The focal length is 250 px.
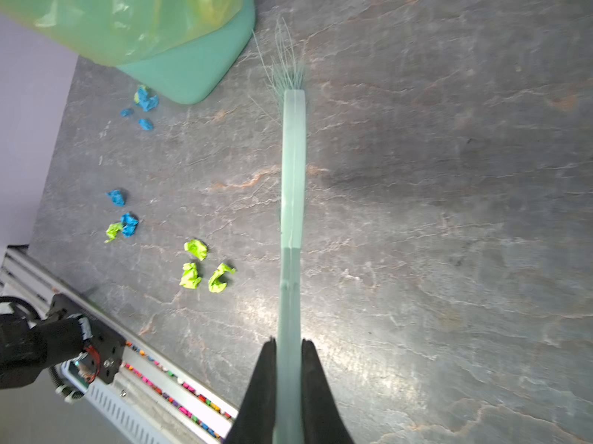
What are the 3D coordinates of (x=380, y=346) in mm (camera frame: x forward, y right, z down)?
(269, 87, 121)

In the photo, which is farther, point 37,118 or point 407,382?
point 37,118

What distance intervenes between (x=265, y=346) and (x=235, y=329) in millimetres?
266

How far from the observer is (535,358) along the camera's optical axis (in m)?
0.228

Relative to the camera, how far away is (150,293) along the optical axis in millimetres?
385

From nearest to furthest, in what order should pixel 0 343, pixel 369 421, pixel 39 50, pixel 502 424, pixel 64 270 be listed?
pixel 502 424, pixel 369 421, pixel 0 343, pixel 64 270, pixel 39 50

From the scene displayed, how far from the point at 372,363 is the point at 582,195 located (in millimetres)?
236

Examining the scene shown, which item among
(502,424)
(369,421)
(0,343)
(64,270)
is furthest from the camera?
(64,270)

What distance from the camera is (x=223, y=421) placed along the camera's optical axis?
1.082 ft

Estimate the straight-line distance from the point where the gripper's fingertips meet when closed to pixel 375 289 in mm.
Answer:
201

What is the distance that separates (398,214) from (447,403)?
0.174 metres

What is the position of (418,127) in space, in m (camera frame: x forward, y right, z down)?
(0.270, 0.130, -0.095)

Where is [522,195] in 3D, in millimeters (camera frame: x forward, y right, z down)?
(238, 207, -23)

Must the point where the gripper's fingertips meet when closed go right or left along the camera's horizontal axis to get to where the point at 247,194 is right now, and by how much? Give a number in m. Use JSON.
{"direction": "left", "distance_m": 0.063}

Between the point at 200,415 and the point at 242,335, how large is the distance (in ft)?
0.417

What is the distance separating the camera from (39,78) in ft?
1.659

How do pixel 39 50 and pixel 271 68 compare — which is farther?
pixel 39 50

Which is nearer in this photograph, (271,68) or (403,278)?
(403,278)

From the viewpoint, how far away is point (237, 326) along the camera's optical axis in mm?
328

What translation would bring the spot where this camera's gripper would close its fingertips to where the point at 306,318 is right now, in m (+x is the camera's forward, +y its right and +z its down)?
(0.202, 0.016, 0.058)

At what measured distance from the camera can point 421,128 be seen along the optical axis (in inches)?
10.60

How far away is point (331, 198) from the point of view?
11.69 inches

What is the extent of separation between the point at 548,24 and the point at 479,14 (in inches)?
2.32

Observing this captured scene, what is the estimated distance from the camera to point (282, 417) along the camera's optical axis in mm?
71

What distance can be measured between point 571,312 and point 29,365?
2.045ft

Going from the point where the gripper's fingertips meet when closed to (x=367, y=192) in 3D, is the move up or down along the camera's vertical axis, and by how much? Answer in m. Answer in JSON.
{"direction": "up", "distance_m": 0.079}

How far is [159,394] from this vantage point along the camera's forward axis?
370 mm
